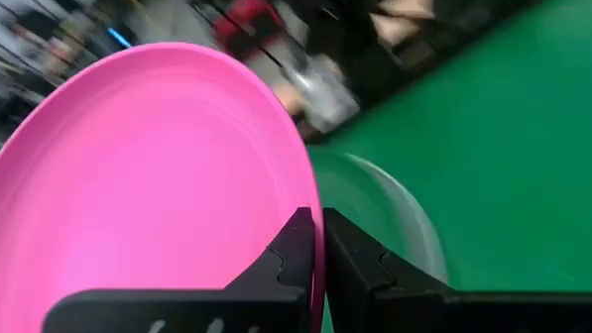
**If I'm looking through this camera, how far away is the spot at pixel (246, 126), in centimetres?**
12.6 centimetres.

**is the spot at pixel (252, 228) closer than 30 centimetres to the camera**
Yes.

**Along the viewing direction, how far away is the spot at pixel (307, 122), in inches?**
13.9 inches.

